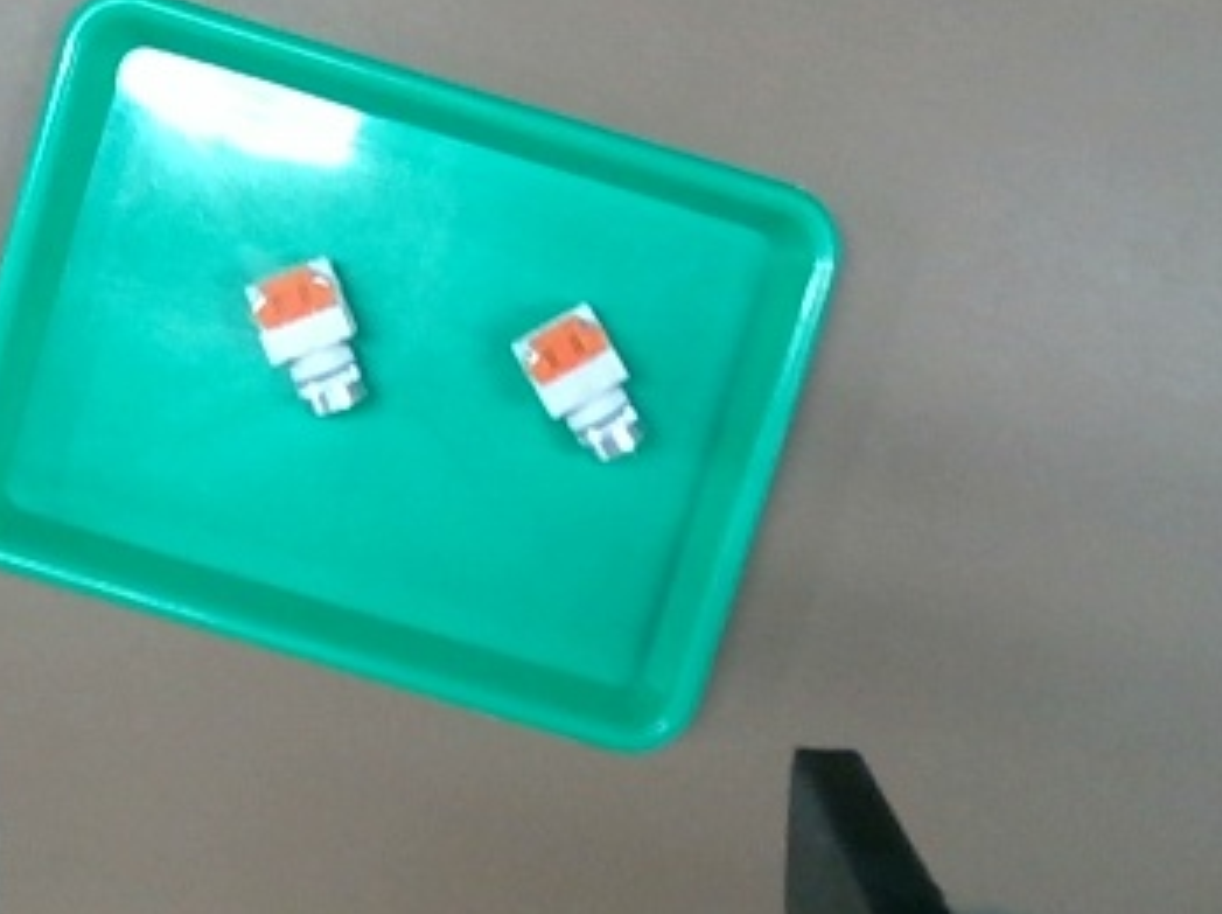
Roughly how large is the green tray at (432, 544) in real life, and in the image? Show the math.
True size ≈ 33.6 cm
Edge pixels: (5, 257), (766, 488)
Size in pixels = √((766 − 5)² + (488 − 257)²) = 795 px
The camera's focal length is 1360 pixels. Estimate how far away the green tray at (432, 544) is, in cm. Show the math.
Distance from the camera = focal length × true size ÷ size in pixels = 1360 × 33.6 ÷ 795 = 57.5 cm
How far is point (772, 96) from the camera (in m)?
0.589
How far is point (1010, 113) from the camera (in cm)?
58.9
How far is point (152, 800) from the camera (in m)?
0.611
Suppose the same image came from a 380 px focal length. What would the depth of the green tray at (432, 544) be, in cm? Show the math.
Distance from the camera = focal length × true size ÷ size in pixels = 380 × 33.6 ÷ 795 = 16.1 cm
